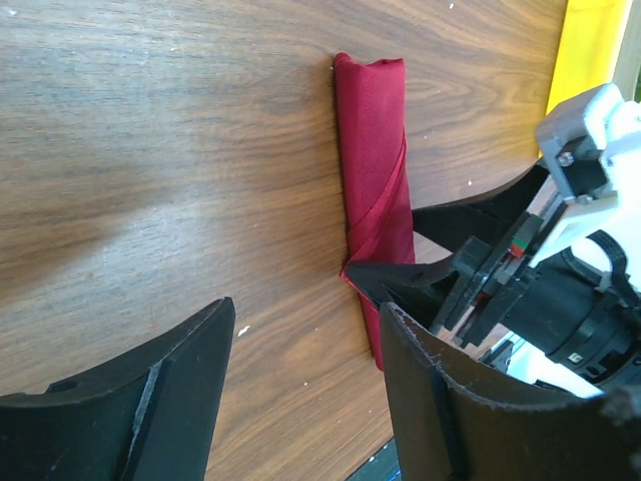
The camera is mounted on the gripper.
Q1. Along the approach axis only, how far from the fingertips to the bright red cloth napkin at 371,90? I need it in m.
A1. About 0.136m.

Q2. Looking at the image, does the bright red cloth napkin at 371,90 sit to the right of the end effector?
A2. Yes.

